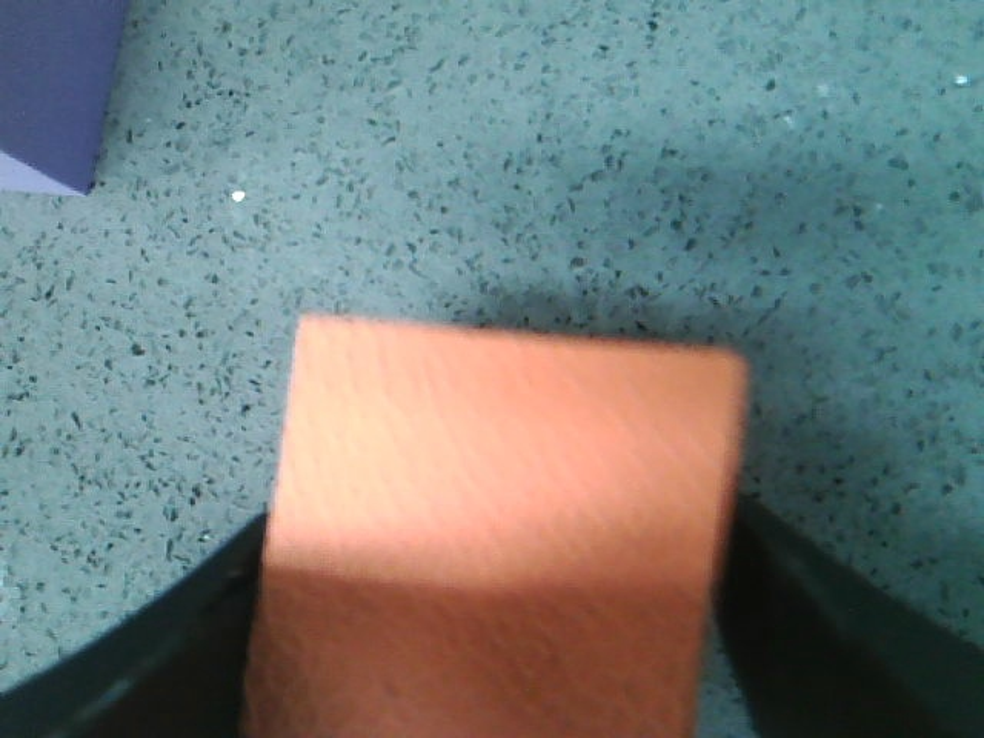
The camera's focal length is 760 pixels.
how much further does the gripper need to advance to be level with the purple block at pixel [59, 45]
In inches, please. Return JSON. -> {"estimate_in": 3}
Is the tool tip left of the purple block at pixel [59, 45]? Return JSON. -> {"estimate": false}
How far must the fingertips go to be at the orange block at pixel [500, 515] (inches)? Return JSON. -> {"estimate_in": 1}
